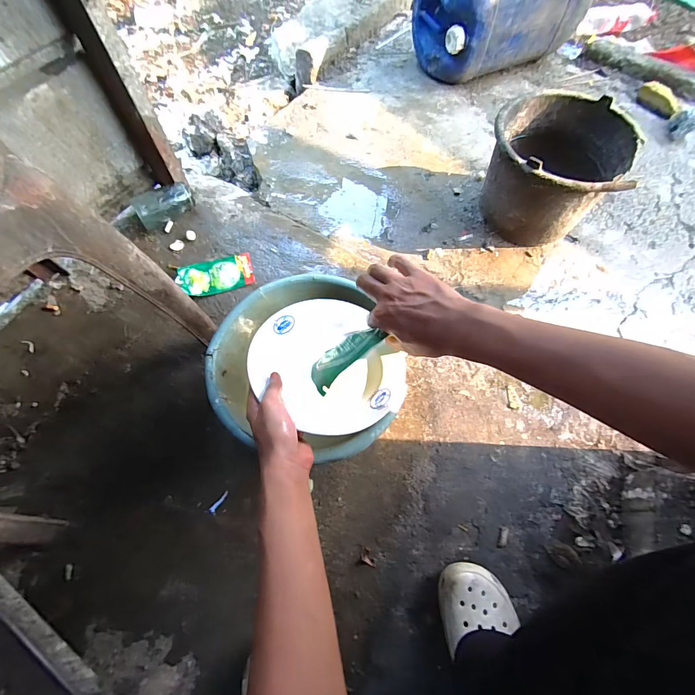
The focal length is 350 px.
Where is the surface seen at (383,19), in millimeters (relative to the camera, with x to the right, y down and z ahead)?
(145, -1313, 1402)

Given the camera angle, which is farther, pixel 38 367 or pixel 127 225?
pixel 127 225

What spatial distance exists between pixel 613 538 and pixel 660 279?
65.8 cm

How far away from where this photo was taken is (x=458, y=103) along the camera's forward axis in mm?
1157

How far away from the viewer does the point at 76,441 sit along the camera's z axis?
0.621 metres

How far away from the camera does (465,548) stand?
560 mm

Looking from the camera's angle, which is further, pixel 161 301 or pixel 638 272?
pixel 638 272

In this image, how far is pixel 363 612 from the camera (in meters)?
0.525

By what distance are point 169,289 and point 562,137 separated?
38.07 inches

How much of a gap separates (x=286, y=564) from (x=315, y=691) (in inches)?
3.54

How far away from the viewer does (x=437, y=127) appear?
110.1 cm

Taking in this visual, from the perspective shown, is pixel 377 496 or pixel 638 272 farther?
pixel 638 272

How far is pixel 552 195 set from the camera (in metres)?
0.713

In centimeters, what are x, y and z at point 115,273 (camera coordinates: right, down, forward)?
(-29.6, -9.4, 44.8)

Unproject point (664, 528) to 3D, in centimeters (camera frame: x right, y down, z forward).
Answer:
(44.1, 25.3, 48.8)

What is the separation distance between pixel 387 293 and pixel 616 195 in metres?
0.975

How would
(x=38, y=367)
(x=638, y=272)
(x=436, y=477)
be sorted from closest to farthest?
1. (x=436, y=477)
2. (x=38, y=367)
3. (x=638, y=272)

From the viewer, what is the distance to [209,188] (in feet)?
3.106

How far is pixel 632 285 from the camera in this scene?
0.841 meters

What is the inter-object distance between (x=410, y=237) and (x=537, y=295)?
0.335 m

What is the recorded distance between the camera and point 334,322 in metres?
0.518

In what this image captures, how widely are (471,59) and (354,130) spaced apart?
0.428 meters

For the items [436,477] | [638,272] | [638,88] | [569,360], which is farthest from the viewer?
[638,88]
